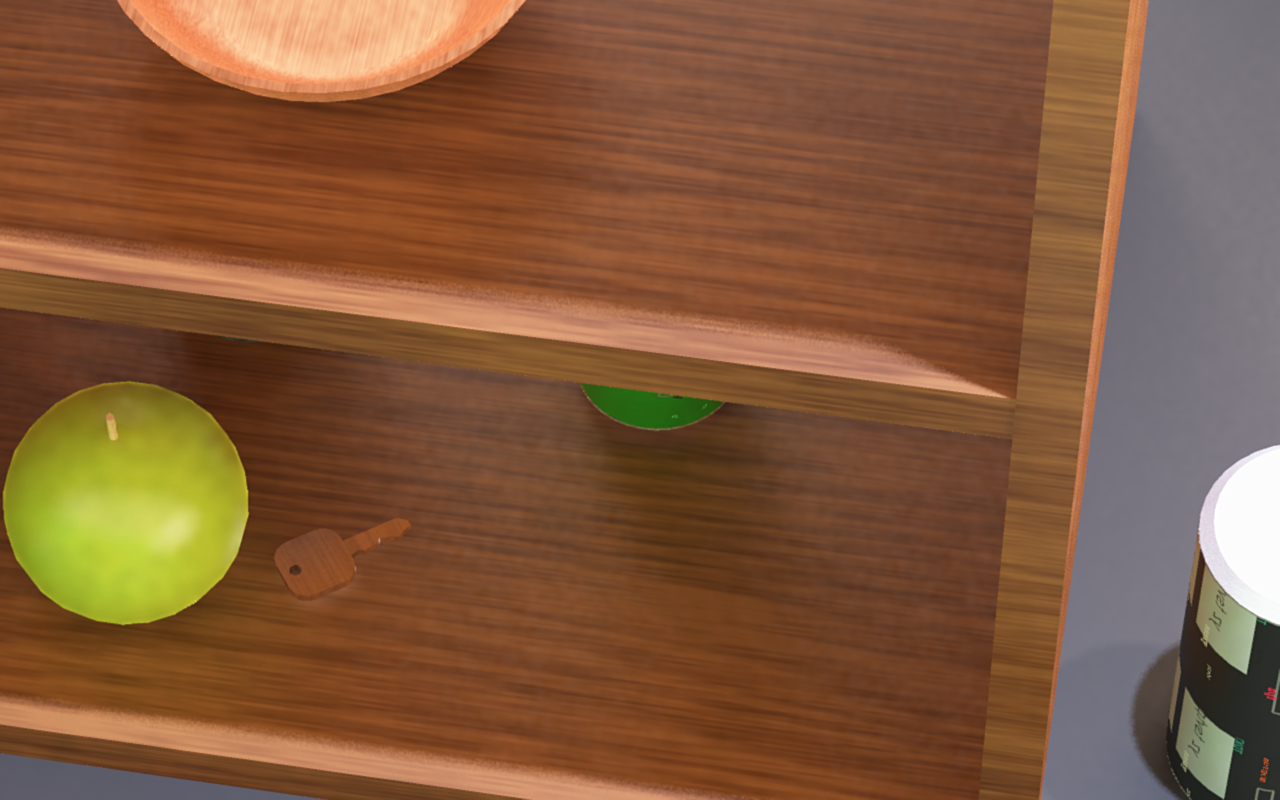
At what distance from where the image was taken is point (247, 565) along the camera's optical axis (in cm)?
136.2

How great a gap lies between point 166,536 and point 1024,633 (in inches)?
10.77

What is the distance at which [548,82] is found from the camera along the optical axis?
3.852 ft

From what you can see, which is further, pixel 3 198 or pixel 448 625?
pixel 448 625

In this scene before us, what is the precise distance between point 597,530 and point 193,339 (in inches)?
6.06

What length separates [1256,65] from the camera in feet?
4.933

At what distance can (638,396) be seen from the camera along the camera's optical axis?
137.3 cm

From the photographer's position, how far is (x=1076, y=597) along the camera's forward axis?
54.00 inches

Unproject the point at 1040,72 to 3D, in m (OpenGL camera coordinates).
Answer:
(0.109, 0.089, -1.174)

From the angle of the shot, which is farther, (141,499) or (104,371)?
(104,371)

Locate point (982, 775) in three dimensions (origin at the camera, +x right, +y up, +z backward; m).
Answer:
(0.099, -0.109, -1.254)

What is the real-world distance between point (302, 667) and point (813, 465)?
177 mm

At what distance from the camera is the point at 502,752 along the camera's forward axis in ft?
4.330

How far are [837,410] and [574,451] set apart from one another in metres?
0.272

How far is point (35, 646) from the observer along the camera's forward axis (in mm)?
1345

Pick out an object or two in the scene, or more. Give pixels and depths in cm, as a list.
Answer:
- key (329, 558): 136.0 cm

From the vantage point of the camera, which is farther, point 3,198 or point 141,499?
point 141,499

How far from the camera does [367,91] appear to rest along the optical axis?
113.7 centimetres
